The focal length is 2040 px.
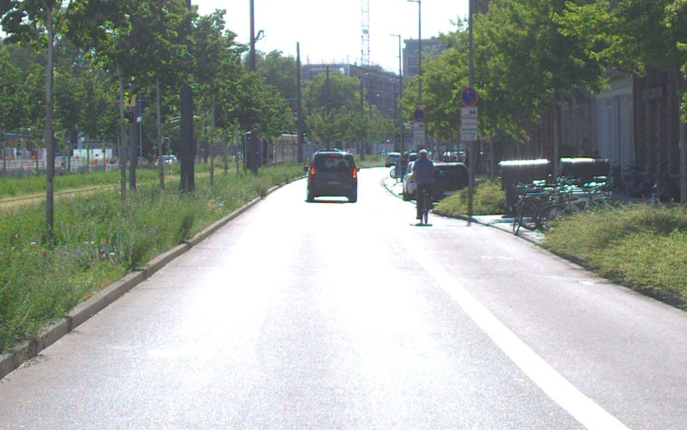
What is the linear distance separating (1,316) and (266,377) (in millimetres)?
2247

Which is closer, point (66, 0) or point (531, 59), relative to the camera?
point (66, 0)

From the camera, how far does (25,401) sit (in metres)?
12.8

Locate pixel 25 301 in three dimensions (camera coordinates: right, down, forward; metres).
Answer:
(-2.42, 0.66, 15.56)

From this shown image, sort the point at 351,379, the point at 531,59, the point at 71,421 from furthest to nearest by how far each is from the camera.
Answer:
the point at 531,59 > the point at 351,379 > the point at 71,421

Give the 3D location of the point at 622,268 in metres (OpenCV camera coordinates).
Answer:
(3.86, 0.73, 28.20)

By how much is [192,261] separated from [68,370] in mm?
14492

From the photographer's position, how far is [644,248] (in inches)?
1105

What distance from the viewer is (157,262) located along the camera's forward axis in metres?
26.3

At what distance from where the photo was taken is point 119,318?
1941cm

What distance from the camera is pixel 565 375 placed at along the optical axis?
15.1m

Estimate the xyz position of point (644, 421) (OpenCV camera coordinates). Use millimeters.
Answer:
(1824, 1241, 12386)

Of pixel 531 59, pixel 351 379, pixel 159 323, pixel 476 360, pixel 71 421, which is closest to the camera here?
pixel 71 421

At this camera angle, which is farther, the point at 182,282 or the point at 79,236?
the point at 79,236

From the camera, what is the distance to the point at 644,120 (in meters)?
74.8

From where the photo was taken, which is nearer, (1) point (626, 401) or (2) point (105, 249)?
(1) point (626, 401)

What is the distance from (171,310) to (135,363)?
197 inches

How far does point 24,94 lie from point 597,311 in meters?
57.4

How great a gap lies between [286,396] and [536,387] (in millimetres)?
1822

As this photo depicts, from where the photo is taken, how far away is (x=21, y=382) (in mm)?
13922

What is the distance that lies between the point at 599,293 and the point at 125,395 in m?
12.6

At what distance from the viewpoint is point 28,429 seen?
1162cm

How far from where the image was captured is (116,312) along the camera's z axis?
2028cm
